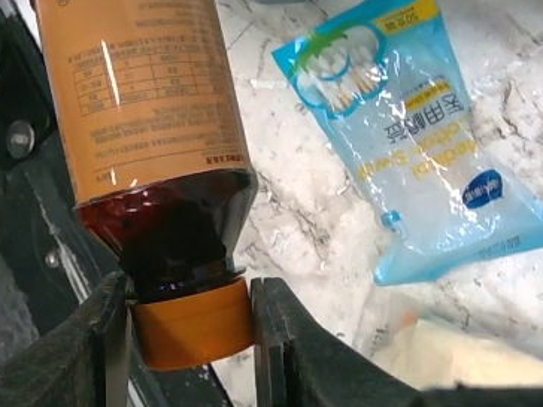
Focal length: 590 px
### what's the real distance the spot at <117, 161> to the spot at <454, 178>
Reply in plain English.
Best guess: 21.7 cm.

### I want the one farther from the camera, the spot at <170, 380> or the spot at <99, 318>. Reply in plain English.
The spot at <170, 380>, I'd say.

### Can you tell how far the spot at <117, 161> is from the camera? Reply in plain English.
I'd say 12.1 cm.

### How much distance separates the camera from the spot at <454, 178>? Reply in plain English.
30.0 cm or so.

